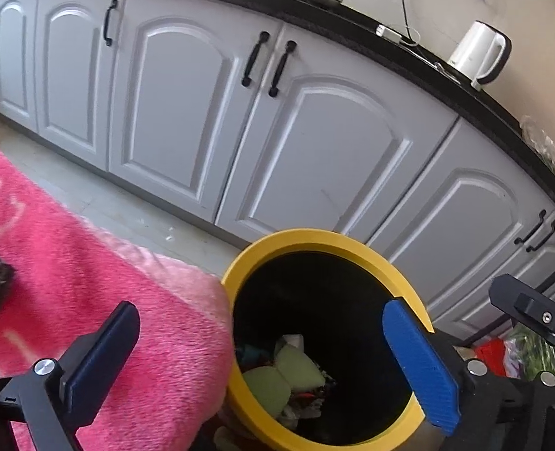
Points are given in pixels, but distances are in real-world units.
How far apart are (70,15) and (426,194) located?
1.045 meters

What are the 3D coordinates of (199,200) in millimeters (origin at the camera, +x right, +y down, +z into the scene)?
(-222, -70, 833)

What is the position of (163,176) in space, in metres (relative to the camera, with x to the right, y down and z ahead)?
(-0.327, -0.143, 0.810)

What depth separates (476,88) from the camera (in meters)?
0.710

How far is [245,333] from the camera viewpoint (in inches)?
18.01

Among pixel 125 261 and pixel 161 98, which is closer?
pixel 125 261

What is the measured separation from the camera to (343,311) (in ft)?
1.399

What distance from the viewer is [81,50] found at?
594mm

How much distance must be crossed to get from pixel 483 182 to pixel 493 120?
0.517 feet

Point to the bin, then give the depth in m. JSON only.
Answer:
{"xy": [306, 240], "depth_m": 0.362}

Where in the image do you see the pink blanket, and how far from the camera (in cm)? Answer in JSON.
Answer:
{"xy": [63, 265], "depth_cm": 16.7}

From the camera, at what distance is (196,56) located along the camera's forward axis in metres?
0.564

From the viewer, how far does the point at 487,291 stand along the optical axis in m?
0.748

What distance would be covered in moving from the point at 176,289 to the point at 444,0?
46.55 inches

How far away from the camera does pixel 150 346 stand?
16.5 centimetres

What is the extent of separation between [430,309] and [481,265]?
236 mm

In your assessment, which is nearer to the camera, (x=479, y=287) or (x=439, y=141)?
(x=439, y=141)

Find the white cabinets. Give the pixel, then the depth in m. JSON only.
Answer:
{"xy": [306, 133], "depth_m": 0.622}

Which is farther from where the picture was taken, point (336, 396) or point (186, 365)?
point (336, 396)

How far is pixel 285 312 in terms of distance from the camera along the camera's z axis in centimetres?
44.4
